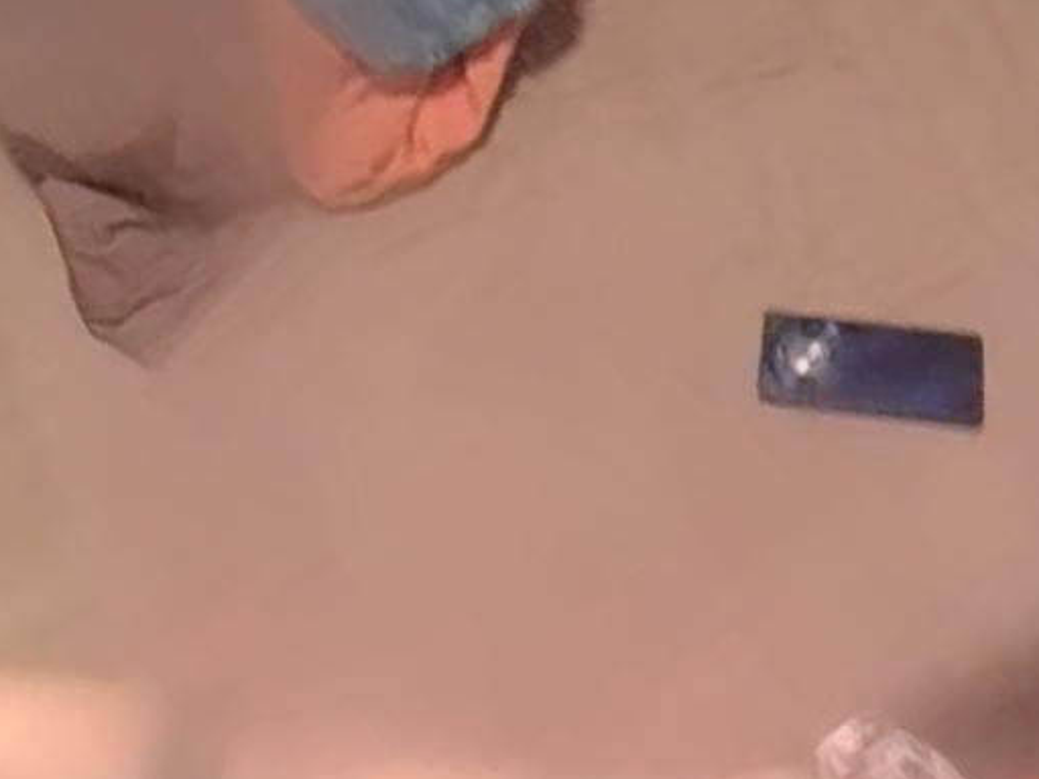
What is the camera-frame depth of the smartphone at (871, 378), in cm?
96.5
